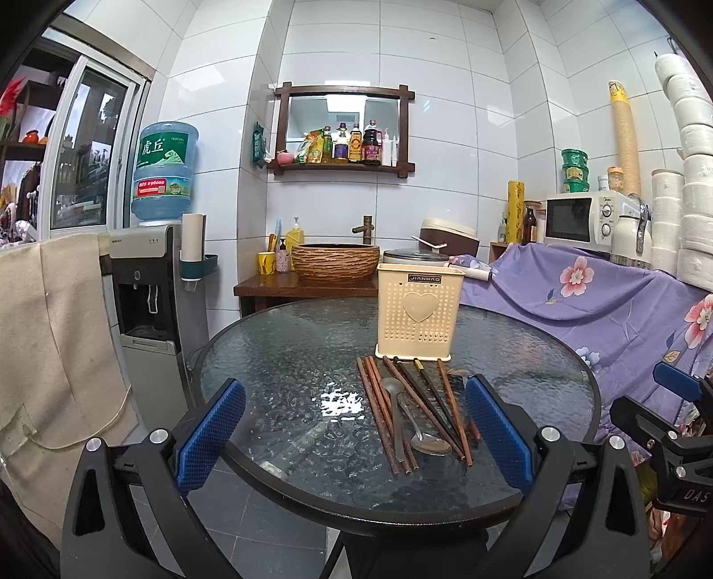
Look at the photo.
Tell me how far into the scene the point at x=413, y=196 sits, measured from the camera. Roughly 139.2cm.
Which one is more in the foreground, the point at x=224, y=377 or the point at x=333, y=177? That's the point at x=224, y=377.
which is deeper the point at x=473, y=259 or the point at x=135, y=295 I'd go with the point at x=473, y=259.
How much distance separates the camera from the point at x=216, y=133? Around 89.4cm.
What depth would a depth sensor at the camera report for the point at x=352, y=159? I'd estimate 125.7cm.
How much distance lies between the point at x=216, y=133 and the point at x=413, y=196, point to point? Straight line: 104.2cm.
